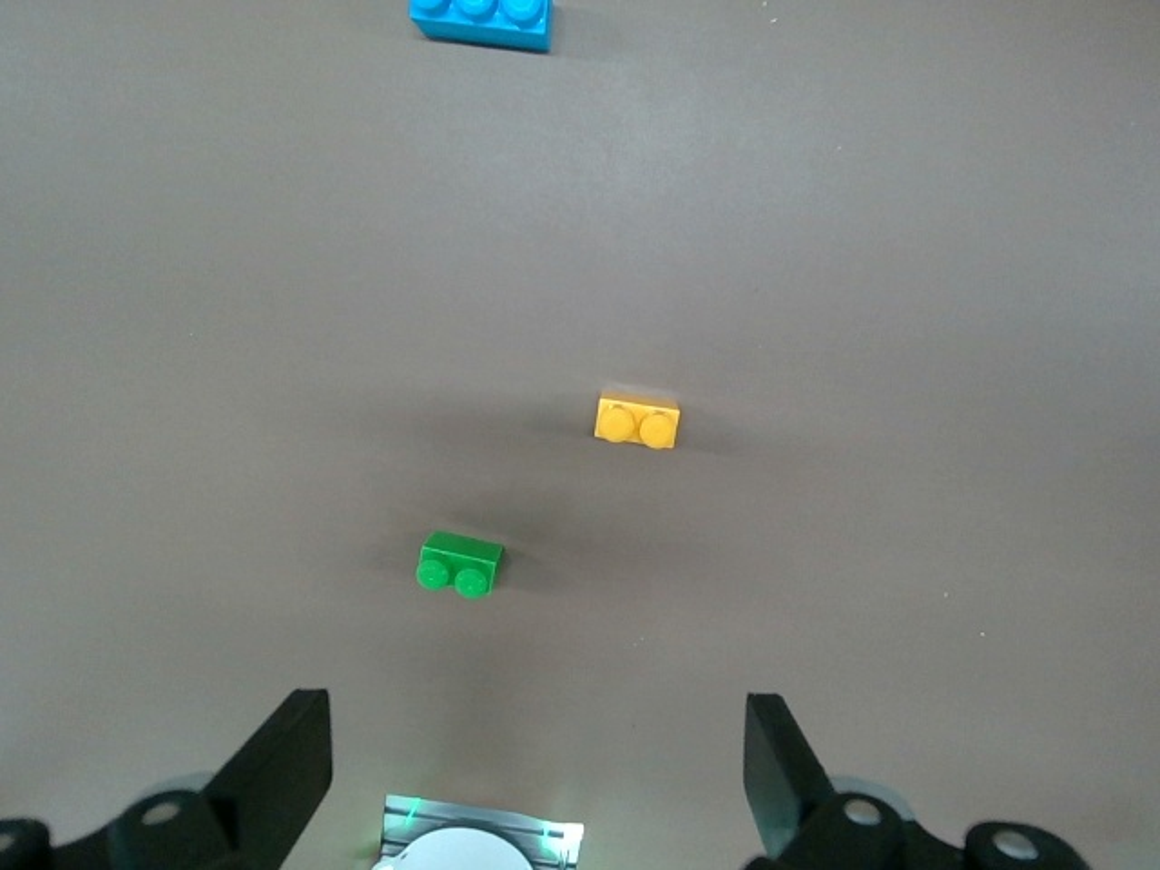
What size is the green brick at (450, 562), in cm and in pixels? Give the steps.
Physical span ≈ 6.3 cm
Opposite edges: (421, 556), (495, 573)
Span in the image = √((495 − 421)² + (573 − 556)²) = 76 px
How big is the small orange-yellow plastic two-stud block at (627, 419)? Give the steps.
Physical span ≈ 6.0 cm
Opposite edges: (599, 415), (676, 426)
Span in the image = √((676 − 599)² + (426 − 415)²) = 78 px
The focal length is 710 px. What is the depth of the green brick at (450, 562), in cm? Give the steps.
Distance = focal length × physical span ÷ span in the image = 710 × 6.3 ÷ 76 = 58.9 cm
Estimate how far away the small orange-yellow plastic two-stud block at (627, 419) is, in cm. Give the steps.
Distance = focal length × physical span ÷ span in the image = 710 × 6.0 ÷ 78 = 54.6 cm
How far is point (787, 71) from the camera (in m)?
0.51
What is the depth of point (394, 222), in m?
0.55
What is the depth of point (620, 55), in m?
0.51
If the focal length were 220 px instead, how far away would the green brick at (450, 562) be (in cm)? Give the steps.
Distance = focal length × physical span ÷ span in the image = 220 × 6.3 ÷ 76 = 18.2 cm
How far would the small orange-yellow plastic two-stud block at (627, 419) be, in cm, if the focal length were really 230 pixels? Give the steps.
Distance = focal length × physical span ÷ span in the image = 230 × 6.0 ÷ 78 = 17.7 cm
